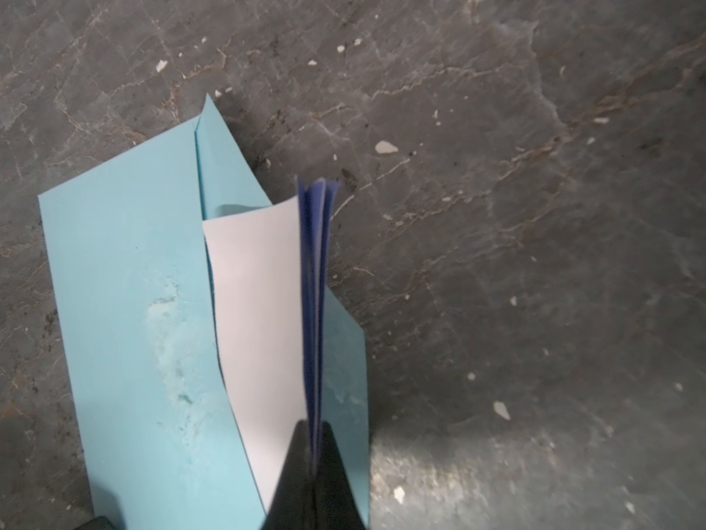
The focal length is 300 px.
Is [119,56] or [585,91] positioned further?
[119,56]

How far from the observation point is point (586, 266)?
11.8 centimetres

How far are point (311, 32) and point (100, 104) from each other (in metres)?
0.119

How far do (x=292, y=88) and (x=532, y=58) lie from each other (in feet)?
0.314

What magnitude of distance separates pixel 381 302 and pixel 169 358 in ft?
0.339

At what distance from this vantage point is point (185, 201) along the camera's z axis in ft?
0.445

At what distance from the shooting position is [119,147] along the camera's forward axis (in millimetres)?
142

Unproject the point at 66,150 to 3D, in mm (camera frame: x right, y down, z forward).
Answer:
(-160, -60, 146)

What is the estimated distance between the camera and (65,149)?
0.146m

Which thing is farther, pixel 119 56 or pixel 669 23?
pixel 119 56

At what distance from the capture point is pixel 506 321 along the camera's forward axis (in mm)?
120

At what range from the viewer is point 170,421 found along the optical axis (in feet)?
0.432

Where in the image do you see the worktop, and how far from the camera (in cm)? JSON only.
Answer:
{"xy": [438, 463], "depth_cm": 12.1}

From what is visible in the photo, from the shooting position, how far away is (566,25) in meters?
0.122

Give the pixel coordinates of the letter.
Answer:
[264,298]

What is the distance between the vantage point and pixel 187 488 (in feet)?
0.426

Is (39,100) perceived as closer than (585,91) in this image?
No

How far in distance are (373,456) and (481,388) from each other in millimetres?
50

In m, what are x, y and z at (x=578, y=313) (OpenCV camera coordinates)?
(0.079, 0.016, 0.118)
